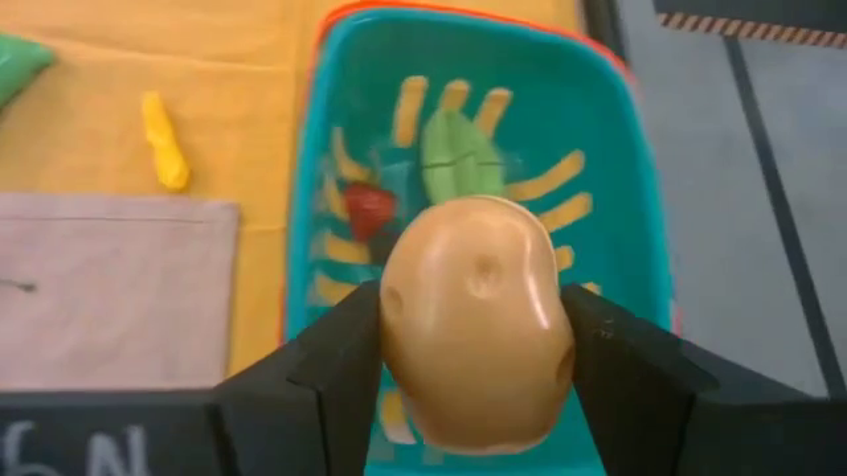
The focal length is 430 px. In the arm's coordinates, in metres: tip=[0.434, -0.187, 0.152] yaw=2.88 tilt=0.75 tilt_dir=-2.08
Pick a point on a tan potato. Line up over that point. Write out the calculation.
Tan potato: pixel (478, 317)
Going straight down, the gripper lands at: (463, 308)
Gap right in the picture ≈ -0.004 m
Gap up in the picture ≈ -0.006 m
Picture right, in the arm's axes = (cos(yaw), sin(yaw)) = (cos(2.88), sin(2.88)) = (-0.966, 0.259)
Picture up, in the arm's axes = (-sin(yaw), cos(yaw)) = (-0.259, -0.966)
Move = gap right × picture right + gap up × picture up = -0.004 × (-0.966, 0.259) + (-0.006) × (-0.259, -0.966) = (0.005, 0.005) m
Goal = tip + move = (0.434, -0.187) + (0.005, 0.005) = (0.439, -0.182) m
Distance to move = √(0.005² + 0.005²) = 0.007 m
Lined up before the move (within 0.02 m)? 0.007 < 0.02, so yes
